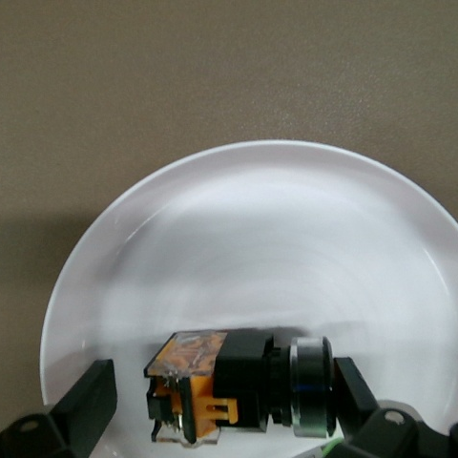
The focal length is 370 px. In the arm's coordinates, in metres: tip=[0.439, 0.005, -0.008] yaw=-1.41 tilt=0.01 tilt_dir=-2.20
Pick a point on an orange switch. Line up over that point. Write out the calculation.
Orange switch: at (228, 381)
Spot straight below the gripper: (223, 364)
Error right in the image: about 0.004 m
Error up in the image: about 0.012 m (as if seen from straight overhead; perspective puts the point's pixel below the landing spot)
Image right, in the arm's axes = (cos(yaw), sin(yaw)) = (cos(-1.41), sin(-1.41)) = (0.160, -0.987)
Image up, in the arm's axes = (-sin(yaw), cos(yaw)) = (0.987, 0.160)
Move = error right * image right + error up * image up = 0.004 * (0.160, -0.987) + 0.012 * (0.987, 0.160) = (0.012, -0.002) m
Target = tip + move = (0.439, 0.005) + (0.012, -0.002) = (0.451, 0.003) m
Length of the move = sqrt(0.012^2 + (-0.002)^2) = 0.012 m
Already lined up (within 0.02 m)? 0.012 < 0.02, so yes
